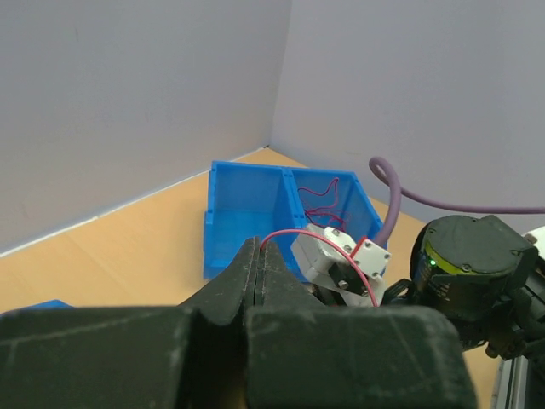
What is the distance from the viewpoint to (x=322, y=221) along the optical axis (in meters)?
0.74

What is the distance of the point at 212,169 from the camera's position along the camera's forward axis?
65.4 cm

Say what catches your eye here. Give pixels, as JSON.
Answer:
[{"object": "red cable", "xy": [300, 231]}]

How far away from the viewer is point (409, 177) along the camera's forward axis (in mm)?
825

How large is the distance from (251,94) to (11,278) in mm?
641

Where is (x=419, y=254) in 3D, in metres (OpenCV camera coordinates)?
(0.102, 0.032, 0.234)

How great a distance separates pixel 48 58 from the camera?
0.47 m

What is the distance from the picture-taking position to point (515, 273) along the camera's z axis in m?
0.23

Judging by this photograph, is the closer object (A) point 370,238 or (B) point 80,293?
(B) point 80,293

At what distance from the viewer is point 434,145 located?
2.491ft

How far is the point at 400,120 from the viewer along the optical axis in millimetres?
783

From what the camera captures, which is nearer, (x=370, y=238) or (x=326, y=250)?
(x=326, y=250)

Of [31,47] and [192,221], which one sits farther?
[192,221]

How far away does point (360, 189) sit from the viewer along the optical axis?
671 mm

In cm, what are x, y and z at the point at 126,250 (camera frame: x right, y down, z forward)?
(-26.4, 7.3, 59.0)

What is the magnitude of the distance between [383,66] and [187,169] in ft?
1.69

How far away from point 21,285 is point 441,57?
86.6 cm

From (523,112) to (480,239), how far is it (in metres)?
0.57
